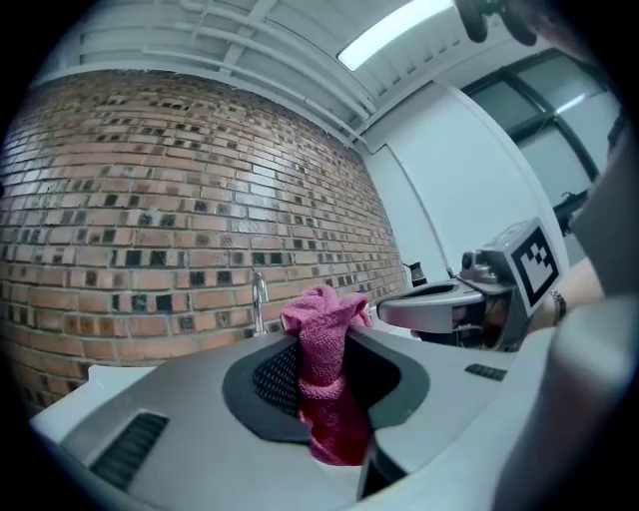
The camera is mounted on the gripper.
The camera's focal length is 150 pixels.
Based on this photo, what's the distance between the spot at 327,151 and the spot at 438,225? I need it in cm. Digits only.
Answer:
115.8
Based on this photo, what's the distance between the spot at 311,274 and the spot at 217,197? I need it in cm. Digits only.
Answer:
47.4
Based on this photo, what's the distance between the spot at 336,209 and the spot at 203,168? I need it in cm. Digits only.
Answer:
72.6
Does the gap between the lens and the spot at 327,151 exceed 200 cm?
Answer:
no
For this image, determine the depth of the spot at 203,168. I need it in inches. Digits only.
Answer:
17.5
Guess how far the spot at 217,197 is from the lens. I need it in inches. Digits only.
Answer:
18.1
